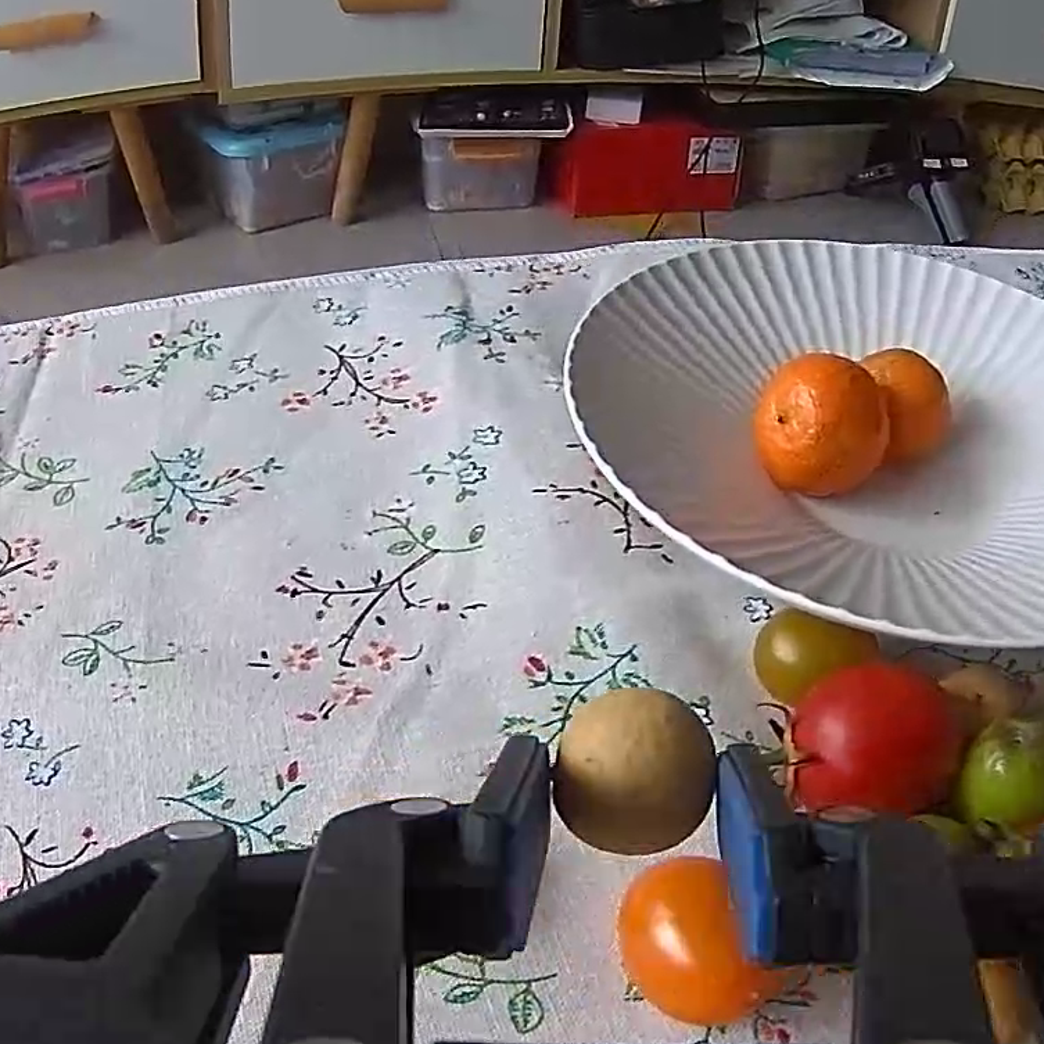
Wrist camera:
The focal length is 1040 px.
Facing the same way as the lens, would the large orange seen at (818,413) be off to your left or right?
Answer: right
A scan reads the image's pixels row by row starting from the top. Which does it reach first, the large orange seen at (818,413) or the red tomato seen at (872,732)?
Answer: the large orange
